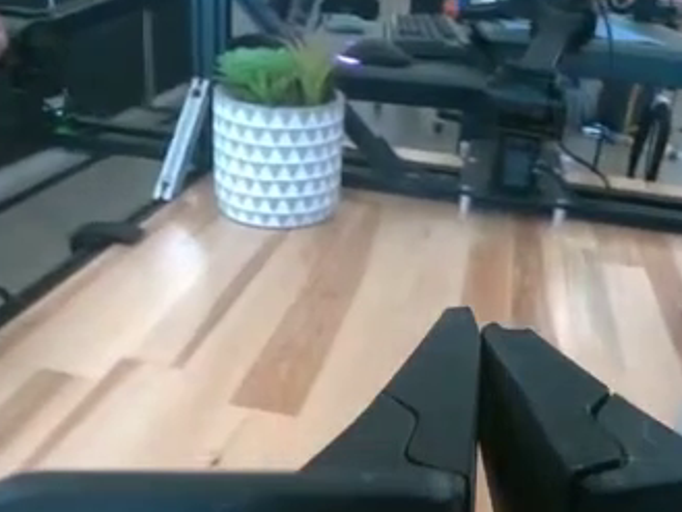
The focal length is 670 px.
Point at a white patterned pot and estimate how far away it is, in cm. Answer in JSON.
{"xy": [276, 141], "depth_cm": 63.6}
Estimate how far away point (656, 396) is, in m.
0.480
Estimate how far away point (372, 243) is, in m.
0.666
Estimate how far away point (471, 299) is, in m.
0.584
